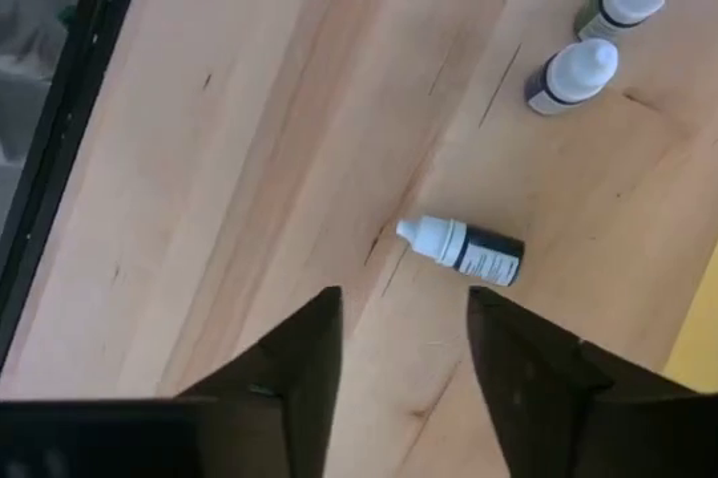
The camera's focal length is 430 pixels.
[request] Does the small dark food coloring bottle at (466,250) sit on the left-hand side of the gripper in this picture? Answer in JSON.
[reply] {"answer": false}
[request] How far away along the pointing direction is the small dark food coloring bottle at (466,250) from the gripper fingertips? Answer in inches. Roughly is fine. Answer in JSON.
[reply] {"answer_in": 2}
